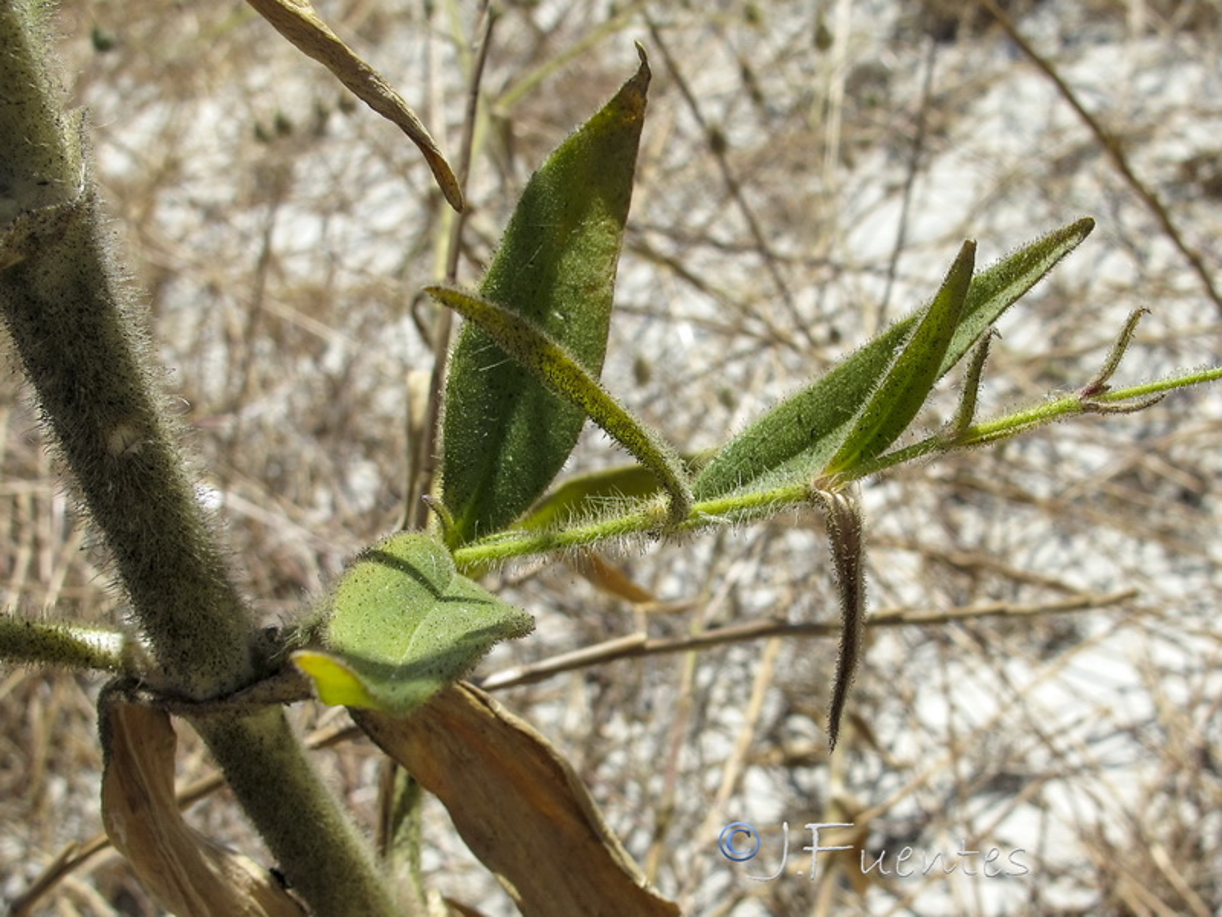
Camera-to-green lanceolate leaf located at <556, 301> range? -> Around 17.2 centimetres.
I'd like the real length of the green lanceolate leaf located at <556, 301>, please. -> 4.8 centimetres end to end.
